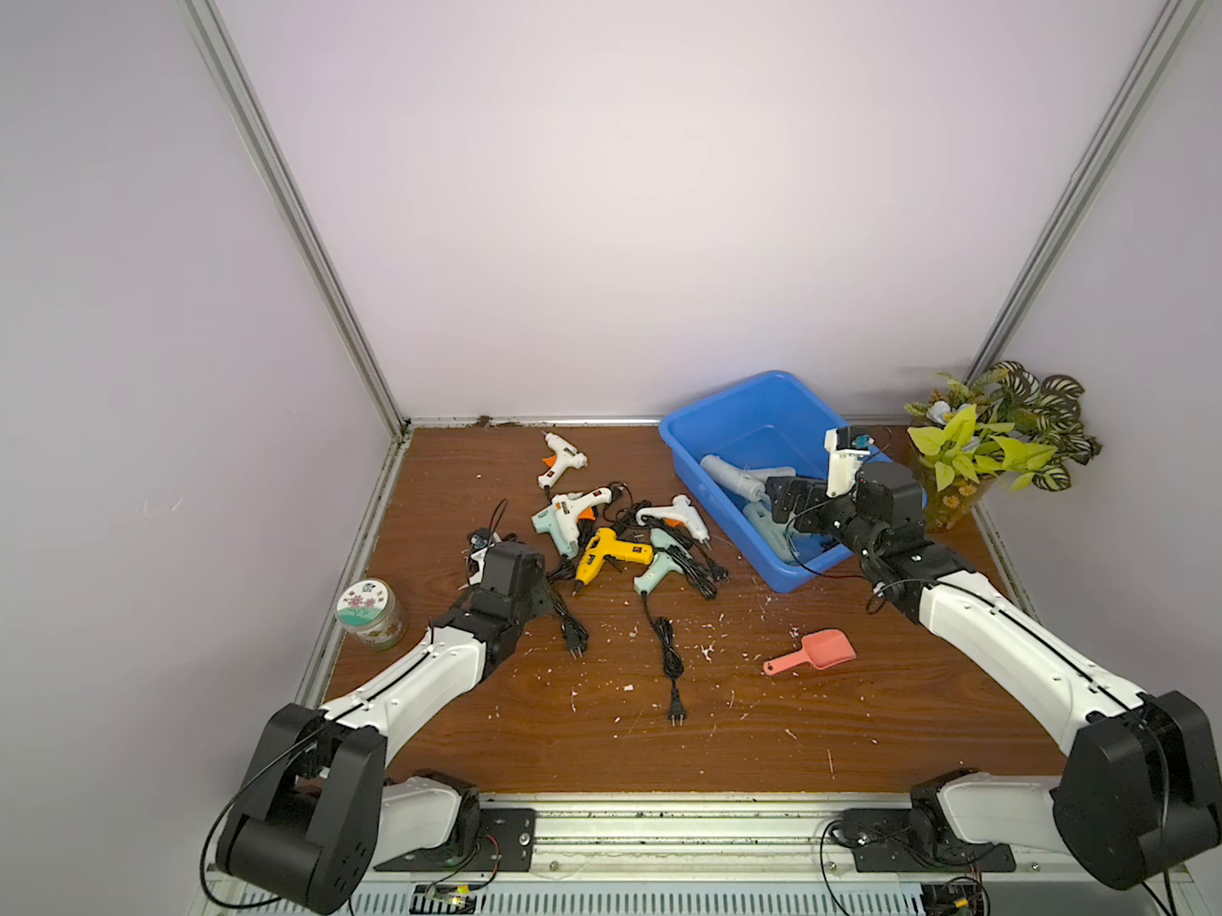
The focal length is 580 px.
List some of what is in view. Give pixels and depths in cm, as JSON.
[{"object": "small mint glue gun", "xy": [664, 562], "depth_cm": 99.3}, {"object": "small white glue gun", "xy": [566, 455], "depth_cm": 117.4}, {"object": "pink plastic scoop", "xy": [831, 646], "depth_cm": 91.2}, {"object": "black power cord with plug", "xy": [674, 664], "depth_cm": 89.7}, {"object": "potted green plant", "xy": [960, 434], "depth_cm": 87.2}]
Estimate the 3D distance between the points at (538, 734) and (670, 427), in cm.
55.9
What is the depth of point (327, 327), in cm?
104.5
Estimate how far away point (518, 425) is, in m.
1.29
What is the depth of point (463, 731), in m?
0.85
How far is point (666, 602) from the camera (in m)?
0.98
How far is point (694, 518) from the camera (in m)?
1.06
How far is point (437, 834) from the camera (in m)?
0.62
